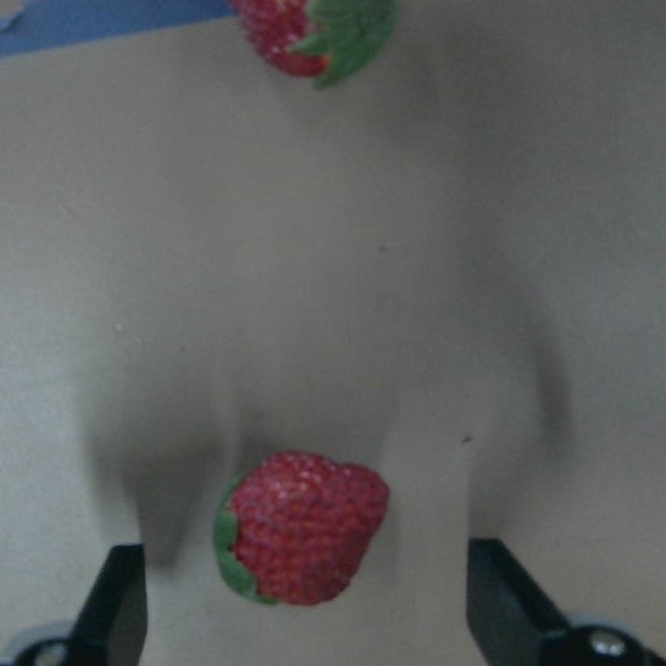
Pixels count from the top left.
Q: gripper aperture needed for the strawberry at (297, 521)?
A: 3.2 centimetres wide.
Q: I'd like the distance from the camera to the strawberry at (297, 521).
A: Roughly 12.8 centimetres.
